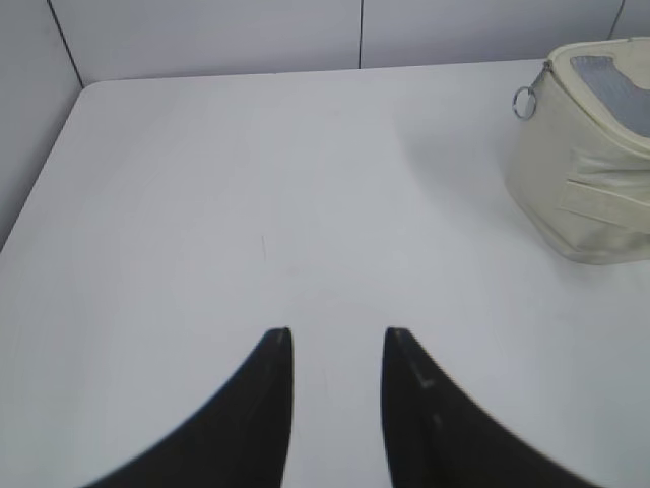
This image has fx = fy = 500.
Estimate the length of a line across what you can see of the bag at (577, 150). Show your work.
True size ≈ 19.1 cm
Edge pixels: (577, 43), (577, 261)
Size in the image = 261 − 43 = 218 px
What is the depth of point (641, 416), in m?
0.351
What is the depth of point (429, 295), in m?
0.422
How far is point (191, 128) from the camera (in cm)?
58.9
